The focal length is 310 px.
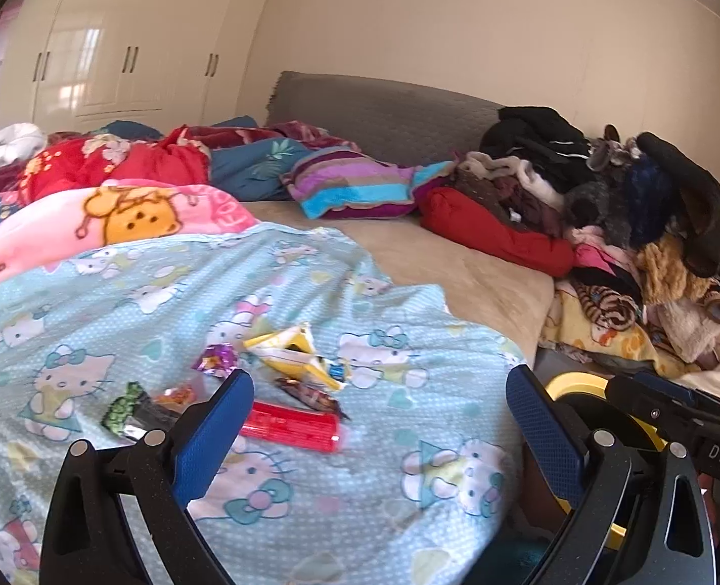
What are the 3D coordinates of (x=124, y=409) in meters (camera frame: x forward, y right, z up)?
(0.165, -0.171, -0.084)

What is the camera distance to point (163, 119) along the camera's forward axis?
192.5cm

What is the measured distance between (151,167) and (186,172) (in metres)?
0.096

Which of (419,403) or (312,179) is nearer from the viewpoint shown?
(419,403)

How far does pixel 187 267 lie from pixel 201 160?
1.366 ft

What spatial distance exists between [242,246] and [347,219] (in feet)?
1.279

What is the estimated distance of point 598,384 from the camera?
0.331 metres

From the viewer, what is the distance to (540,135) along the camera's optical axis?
0.938m

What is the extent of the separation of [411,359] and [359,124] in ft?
5.378

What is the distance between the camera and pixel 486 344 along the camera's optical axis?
1.284ft

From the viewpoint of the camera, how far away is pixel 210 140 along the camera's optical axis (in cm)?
105.7

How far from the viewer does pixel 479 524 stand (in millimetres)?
192

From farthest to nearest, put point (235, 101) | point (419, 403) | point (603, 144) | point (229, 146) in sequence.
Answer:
1. point (235, 101)
2. point (229, 146)
3. point (603, 144)
4. point (419, 403)

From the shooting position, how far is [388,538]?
0.162 metres

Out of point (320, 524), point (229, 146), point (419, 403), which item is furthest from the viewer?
point (229, 146)

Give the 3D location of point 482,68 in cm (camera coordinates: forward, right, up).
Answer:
(132.9, 67.9, 127.9)

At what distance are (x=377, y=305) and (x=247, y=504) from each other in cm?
31.1

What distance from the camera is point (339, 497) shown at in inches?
7.42

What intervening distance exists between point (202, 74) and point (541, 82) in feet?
8.524

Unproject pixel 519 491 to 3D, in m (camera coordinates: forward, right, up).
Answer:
(0.240, 0.160, -0.206)

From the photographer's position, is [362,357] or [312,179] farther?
[312,179]

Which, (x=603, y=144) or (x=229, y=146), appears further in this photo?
(x=229, y=146)

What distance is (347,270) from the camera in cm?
49.7
